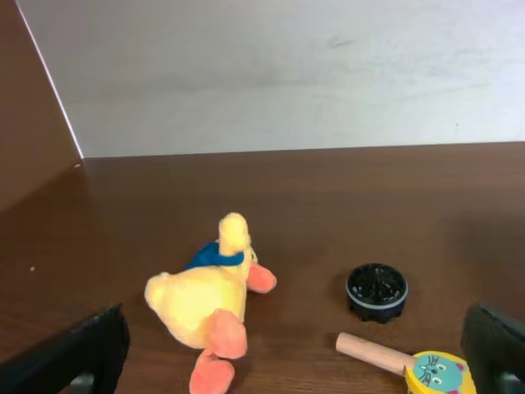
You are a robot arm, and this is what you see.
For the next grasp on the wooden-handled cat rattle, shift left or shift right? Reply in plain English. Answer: Right, no doubt.
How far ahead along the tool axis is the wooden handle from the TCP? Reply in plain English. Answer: Roughly 0.111 metres ahead of the tips.
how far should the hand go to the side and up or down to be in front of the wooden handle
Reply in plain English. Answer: Move the gripper 0.060 metres right and 0.145 metres down.
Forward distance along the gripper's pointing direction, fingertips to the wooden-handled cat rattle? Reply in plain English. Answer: Roughly 0.092 metres.
